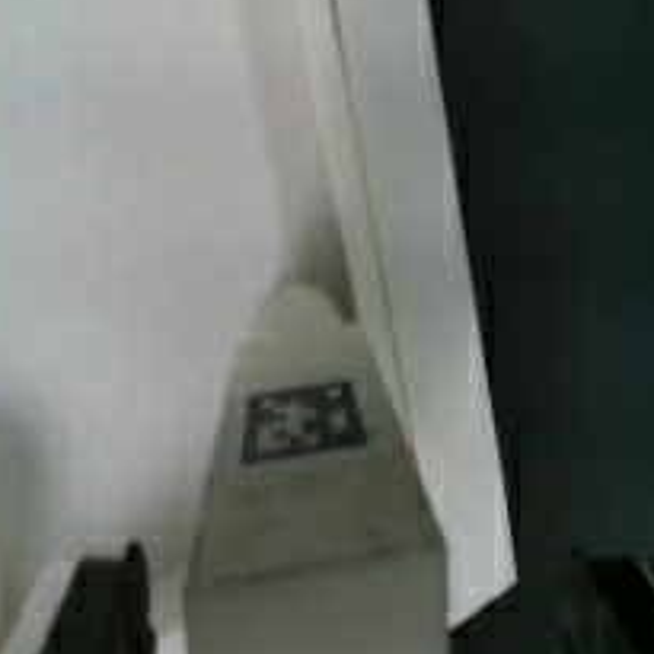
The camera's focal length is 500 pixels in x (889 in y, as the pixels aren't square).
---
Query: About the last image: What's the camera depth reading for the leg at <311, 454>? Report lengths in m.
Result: ~0.077 meters.
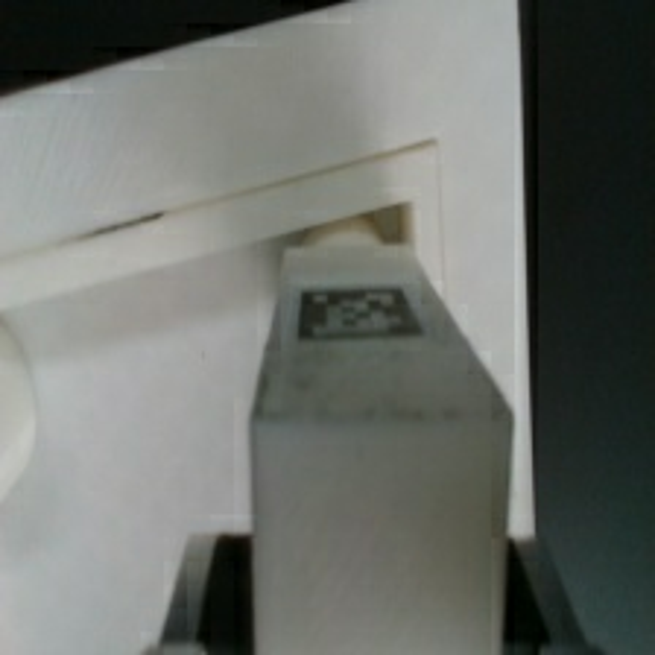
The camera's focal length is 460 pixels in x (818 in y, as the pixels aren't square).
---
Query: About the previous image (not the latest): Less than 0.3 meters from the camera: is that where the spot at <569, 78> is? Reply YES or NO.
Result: YES.
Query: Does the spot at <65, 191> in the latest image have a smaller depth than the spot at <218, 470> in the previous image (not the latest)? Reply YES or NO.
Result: NO.
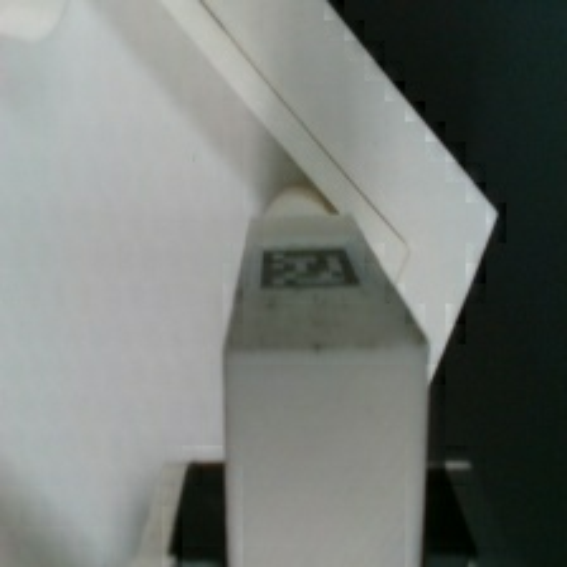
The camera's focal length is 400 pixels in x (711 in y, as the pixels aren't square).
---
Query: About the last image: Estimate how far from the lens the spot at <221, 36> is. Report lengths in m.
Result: ~0.118 meters.
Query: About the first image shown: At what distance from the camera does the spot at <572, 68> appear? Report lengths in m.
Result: ~0.148 meters.
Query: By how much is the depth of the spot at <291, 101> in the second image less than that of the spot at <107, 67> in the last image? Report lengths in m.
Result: 0.035 meters.
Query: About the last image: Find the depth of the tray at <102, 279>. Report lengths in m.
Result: ~0.152 meters.
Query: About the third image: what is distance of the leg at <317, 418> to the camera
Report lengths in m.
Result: ~0.064 meters.
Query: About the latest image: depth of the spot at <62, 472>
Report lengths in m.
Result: ~0.162 meters.
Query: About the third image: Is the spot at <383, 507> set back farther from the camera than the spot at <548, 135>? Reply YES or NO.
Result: NO.
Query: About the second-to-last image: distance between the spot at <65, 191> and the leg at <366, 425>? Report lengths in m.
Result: ~0.089 meters.
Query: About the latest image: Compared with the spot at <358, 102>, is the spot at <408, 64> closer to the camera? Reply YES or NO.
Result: NO.
